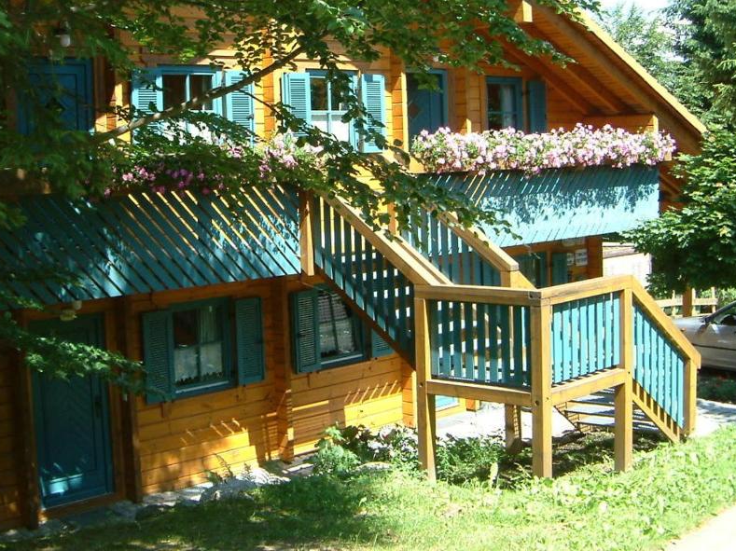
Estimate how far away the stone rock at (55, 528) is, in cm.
1106.2
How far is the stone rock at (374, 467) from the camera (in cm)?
1104.7
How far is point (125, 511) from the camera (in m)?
11.766
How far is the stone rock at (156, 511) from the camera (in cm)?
1062.5
